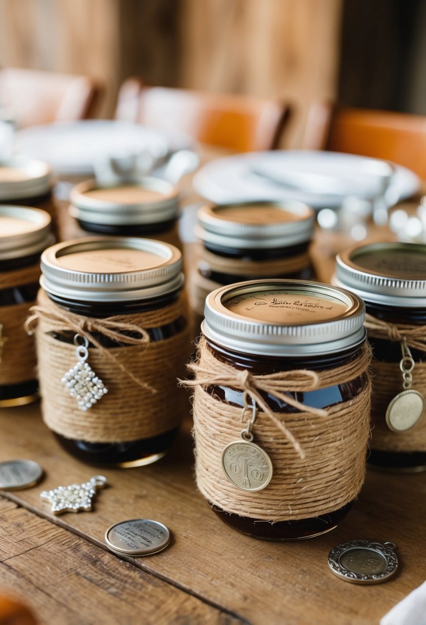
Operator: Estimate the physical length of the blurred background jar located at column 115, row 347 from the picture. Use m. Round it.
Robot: 0.12 metres
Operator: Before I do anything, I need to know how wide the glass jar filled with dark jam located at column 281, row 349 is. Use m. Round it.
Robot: 0.08 metres
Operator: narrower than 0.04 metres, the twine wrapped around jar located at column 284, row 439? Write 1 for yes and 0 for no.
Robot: 0
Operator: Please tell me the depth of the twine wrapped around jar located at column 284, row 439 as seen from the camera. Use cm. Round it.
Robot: 47 centimetres
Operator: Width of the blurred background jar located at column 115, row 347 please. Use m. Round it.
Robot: 0.08 metres
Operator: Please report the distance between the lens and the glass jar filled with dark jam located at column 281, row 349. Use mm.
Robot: 464 millimetres
